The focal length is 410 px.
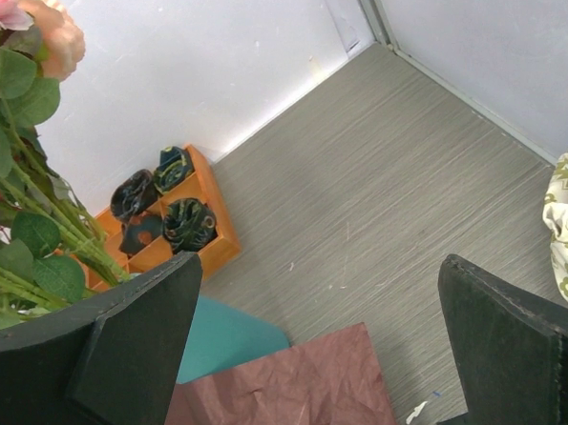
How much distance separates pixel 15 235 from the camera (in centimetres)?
29.0

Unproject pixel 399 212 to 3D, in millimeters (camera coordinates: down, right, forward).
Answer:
(0, 151, 526)

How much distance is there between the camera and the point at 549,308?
87mm

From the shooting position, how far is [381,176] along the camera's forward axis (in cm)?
57.1

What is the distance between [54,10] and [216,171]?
0.50 m

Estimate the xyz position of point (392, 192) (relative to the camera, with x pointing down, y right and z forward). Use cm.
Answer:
(-2.8, 14.8, 54.7)

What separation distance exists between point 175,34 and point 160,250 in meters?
0.34

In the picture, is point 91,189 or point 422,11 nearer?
point 422,11

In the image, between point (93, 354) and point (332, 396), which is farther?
point (332, 396)

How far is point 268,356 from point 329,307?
0.15m

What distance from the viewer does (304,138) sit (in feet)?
2.30

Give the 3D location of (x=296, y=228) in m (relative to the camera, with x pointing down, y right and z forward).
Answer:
(0.023, 0.020, 0.604)

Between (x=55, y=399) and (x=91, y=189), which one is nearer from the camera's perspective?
(x=55, y=399)

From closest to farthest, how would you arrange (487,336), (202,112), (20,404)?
1. (20,404)
2. (487,336)
3. (202,112)

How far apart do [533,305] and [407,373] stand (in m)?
0.37

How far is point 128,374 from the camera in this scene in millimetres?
100

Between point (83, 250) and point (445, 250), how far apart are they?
0.37 metres

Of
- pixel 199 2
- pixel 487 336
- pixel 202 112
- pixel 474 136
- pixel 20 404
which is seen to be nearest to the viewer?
pixel 20 404

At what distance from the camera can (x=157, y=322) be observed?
11.6 centimetres

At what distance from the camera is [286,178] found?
671 mm

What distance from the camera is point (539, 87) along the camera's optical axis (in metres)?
0.43

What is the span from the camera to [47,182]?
0.32 m

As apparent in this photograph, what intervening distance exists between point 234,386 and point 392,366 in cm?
17.0
